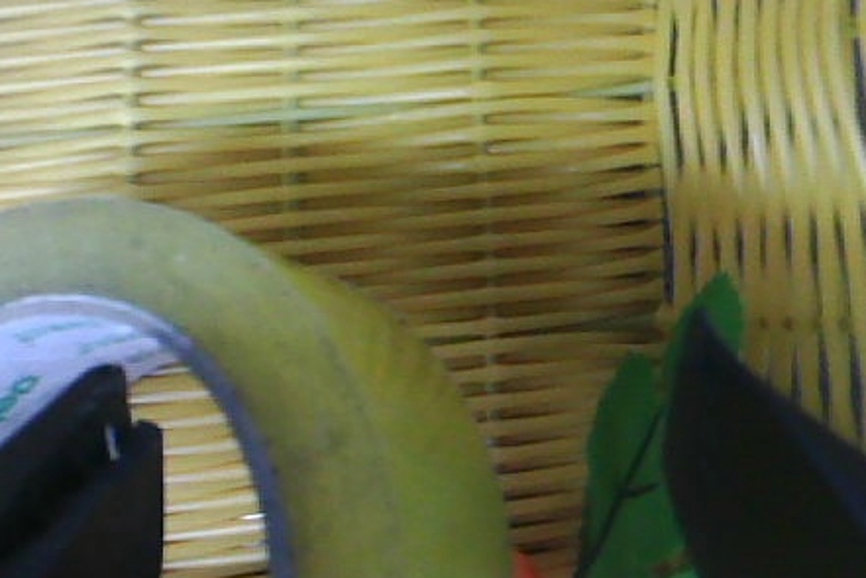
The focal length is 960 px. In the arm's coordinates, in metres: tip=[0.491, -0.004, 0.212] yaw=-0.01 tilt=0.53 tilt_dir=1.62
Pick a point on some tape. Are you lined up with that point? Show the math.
Tape: pixel (350, 423)
Spot straight below the gripper: (413, 422)
Error right in the picture ≈ -0.008 m
Error up in the picture ≈ 0.000 m
Picture right, in the arm's axes = (cos(yaw), sin(yaw)) = (cos(-0.01), sin(-0.01)) = (1.000, -0.010)
Picture up, in the arm's axes = (-sin(yaw), cos(yaw)) = (0.010, 1.000)
Move = error right × picture right + error up × picture up = -0.008 × (1.000, -0.010) + 0.000 × (0.010, 1.000) = (-0.008, 0.000) m
New position = tip + move = (0.491, -0.004) + (-0.008, 0.000) = (0.483, -0.004) m
Length of the move = √((-0.008)² + 0.000²) = 0.008 m
Lined up (within 0.02 m)? 0.008 < 0.02, so yes
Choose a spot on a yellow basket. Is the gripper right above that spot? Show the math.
Yellow basket: pixel (613, 54)
Spot straight below the gripper: (413, 422)
Error right in the picture ≈ 0.041 m
Error up in the picture ≈ 0.068 m
Picture right, in the arm's axes = (cos(yaw), sin(yaw)) = (cos(-0.01), sin(-0.01)) = (1.000, -0.010)
Picture up, in the arm's axes = (-sin(yaw), cos(yaw)) = (0.010, 1.000)
Move = error right × picture right + error up × picture up = 0.041 × (1.000, -0.010) + 0.068 × (0.010, 1.000) = (0.042, 0.068) m
New position = tip + move = (0.491, -0.004) + (0.042, 0.068) = (0.533, 0.064) m
Length of the move = √(0.042² + 0.068²) = 0.080 m
Lined up (within 0.02 m)? 0.080 ≥ 0.02, so no
